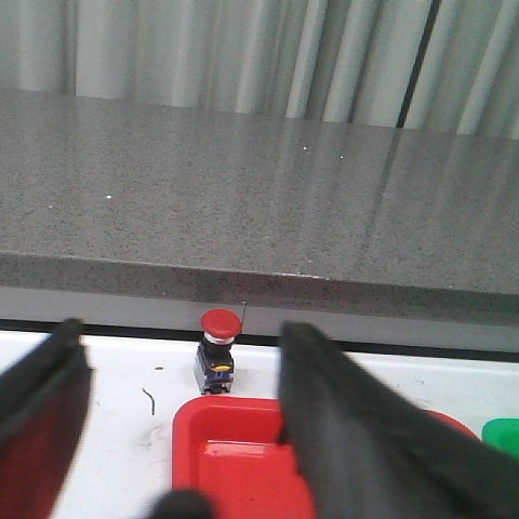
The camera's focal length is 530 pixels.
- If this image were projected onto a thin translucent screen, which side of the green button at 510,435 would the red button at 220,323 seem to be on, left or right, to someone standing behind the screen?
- Right.
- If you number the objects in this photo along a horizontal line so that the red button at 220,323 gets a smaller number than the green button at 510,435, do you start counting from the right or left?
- Left.
